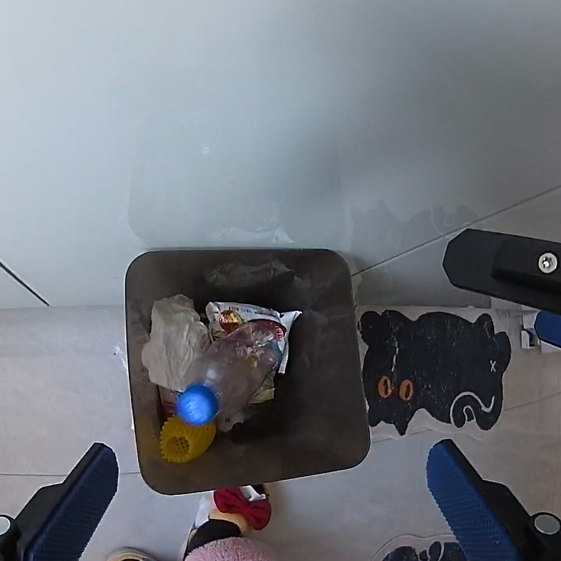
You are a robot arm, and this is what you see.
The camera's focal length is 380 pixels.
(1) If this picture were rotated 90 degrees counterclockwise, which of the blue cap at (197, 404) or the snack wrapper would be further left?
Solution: the snack wrapper
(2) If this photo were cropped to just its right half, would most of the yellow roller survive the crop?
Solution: no
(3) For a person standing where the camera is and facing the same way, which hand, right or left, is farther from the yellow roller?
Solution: right
